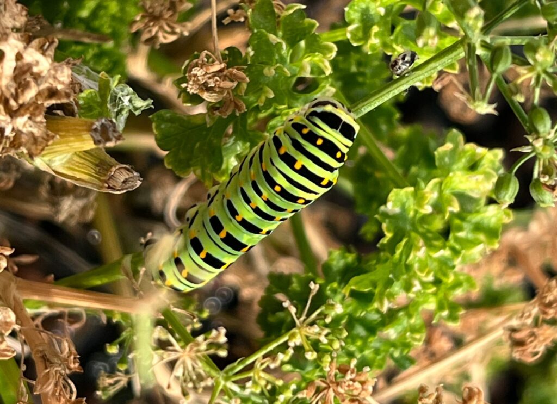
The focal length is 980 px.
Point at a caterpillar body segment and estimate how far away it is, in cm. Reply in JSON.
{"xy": [256, 196], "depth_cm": 15.3}
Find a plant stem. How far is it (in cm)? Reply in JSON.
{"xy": [376, 150], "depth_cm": 17.0}
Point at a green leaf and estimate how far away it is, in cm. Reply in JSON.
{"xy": [190, 142], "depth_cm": 16.1}
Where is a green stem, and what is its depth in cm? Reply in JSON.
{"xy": [408, 79], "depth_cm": 14.3}
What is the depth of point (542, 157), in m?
0.13
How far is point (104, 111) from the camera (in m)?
0.14
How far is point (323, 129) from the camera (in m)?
0.15
